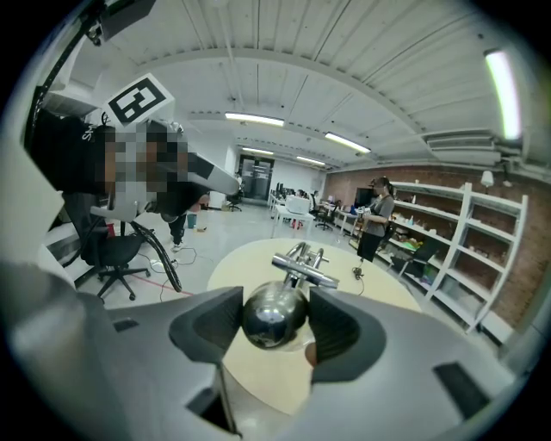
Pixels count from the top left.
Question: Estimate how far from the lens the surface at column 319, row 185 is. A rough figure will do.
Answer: ~5.3 m

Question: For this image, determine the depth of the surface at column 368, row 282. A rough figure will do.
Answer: ~0.6 m

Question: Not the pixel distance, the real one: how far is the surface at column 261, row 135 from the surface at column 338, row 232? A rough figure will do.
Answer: ~4.2 m

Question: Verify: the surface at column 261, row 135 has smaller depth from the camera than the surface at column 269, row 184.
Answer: yes

